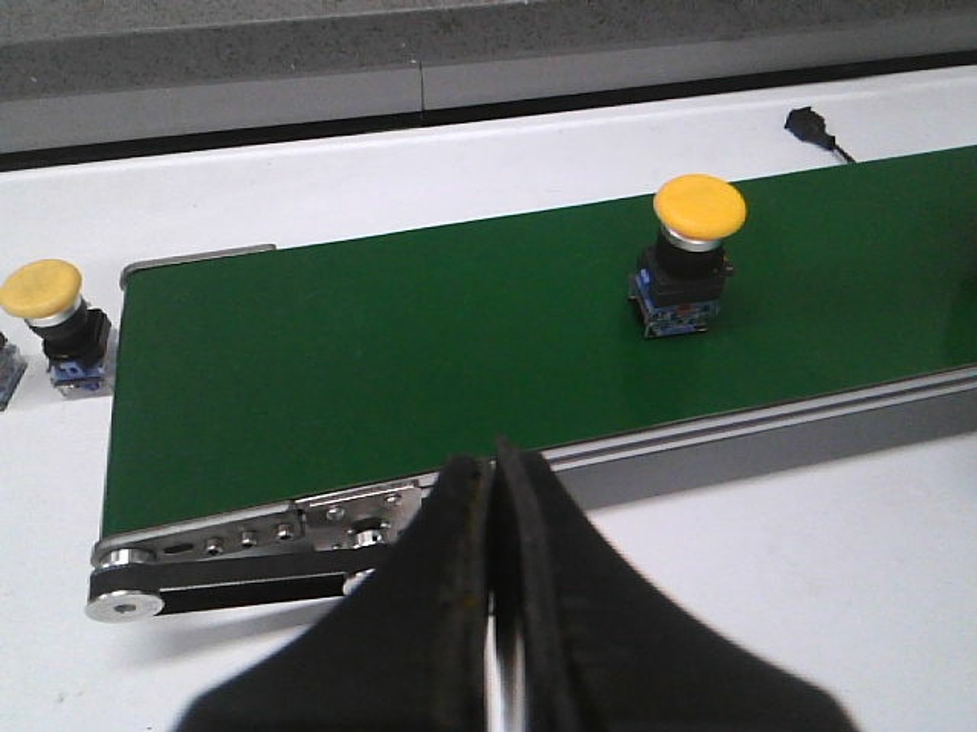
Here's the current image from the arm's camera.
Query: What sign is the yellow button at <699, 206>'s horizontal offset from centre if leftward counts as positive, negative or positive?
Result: negative
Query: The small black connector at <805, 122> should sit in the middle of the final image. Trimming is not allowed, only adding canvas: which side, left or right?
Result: right
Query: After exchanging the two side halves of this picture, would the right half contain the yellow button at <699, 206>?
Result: no
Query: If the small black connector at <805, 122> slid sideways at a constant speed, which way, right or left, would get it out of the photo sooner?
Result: right
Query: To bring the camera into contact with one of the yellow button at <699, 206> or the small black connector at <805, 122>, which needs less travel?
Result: the yellow button
